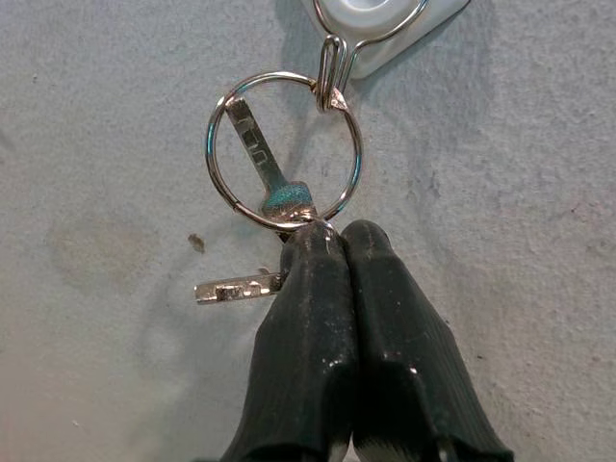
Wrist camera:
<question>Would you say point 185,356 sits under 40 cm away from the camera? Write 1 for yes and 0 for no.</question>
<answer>1</answer>
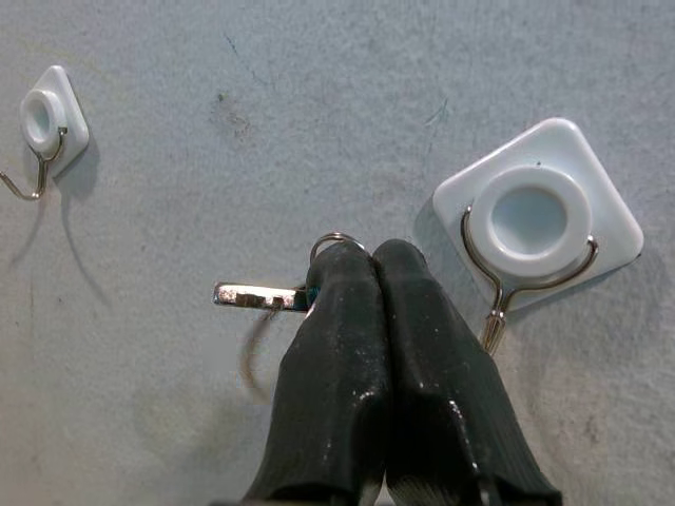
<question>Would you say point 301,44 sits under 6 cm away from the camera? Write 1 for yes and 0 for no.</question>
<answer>0</answer>
